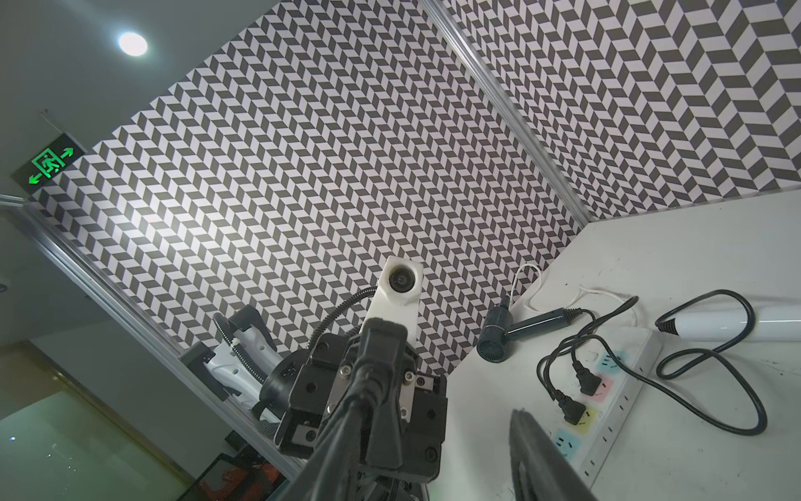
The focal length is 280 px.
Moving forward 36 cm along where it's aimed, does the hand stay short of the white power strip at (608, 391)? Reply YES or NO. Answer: NO
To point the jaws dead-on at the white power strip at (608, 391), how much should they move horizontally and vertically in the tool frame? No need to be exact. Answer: right 22 cm, then down 20 cm
